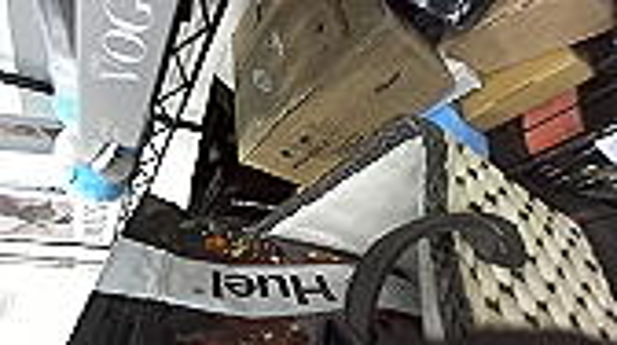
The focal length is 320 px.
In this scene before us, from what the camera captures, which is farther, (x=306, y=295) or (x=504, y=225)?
(x=306, y=295)

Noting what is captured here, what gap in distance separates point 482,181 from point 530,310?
0.067 m

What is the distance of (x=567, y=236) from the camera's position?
0.192m

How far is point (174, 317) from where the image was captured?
186 mm

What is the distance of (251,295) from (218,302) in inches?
0.93

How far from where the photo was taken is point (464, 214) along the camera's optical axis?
0.153 metres

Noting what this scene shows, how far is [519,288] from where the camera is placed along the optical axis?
0.156 meters

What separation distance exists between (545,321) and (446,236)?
0.059 metres

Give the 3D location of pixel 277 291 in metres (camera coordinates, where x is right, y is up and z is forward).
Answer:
(-0.016, -0.083, 0.229)

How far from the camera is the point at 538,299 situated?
0.514 ft

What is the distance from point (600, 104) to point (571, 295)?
23.9cm

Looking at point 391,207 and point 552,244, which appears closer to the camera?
point 552,244

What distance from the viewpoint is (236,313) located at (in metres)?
0.203

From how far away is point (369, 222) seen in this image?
0.270 metres

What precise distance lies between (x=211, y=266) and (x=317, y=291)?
8.0cm

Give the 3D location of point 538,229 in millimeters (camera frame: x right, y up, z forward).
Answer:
(136, -31, 181)

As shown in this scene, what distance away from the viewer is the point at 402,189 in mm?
240

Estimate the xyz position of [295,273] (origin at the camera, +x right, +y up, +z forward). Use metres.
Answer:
(-0.003, -0.076, 0.248)

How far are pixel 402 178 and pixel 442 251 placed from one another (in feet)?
0.269

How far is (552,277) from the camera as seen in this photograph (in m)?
0.168
